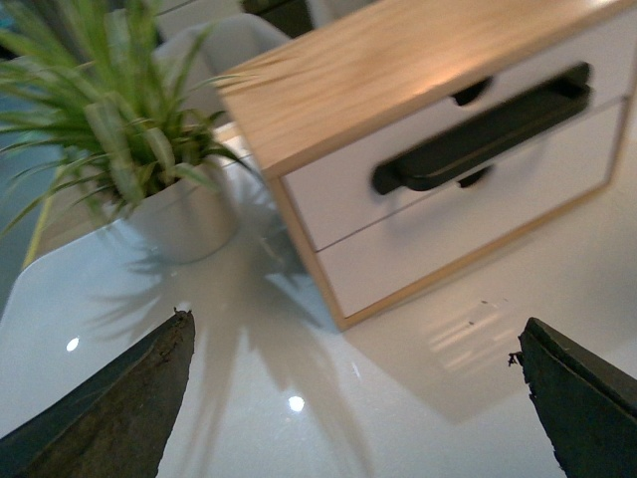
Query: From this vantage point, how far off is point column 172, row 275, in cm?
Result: About 59 cm
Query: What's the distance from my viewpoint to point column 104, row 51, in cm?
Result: About 45 cm
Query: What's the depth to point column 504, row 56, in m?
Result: About 0.30 m
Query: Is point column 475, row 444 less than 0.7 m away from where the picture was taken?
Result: Yes
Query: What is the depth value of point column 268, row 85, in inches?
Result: About 16 in
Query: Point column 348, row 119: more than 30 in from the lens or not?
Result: No
